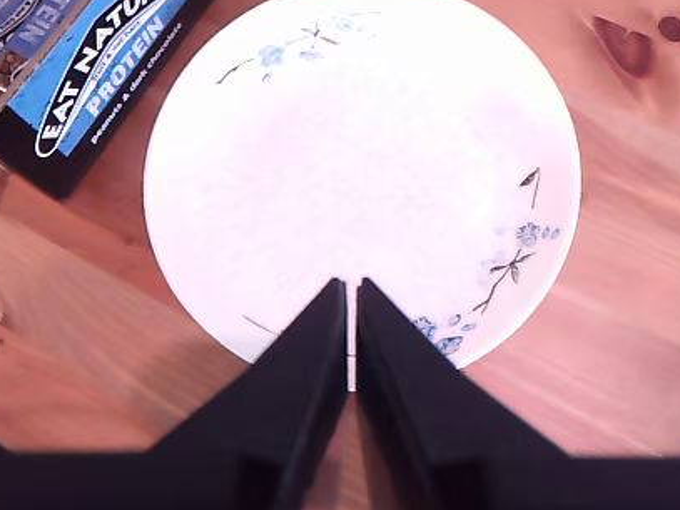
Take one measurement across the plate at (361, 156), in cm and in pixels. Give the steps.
True span ≈ 19.4 cm
Edge pixels: (144, 166), (582, 177)
Apparent span = √((582 − 144)² + (177 − 166)²) = 438 px
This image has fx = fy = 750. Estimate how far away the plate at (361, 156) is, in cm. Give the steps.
Depth = focal length × true span / apparent span = 750 × 19.4 / 438 = 33.2 cm
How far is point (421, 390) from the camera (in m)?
0.091
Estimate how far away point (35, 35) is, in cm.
36.4
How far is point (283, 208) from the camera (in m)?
0.360
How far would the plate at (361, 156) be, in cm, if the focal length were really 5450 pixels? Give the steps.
Depth = focal length × true span / apparent span = 5450 × 19.4 / 438 = 241.4 cm
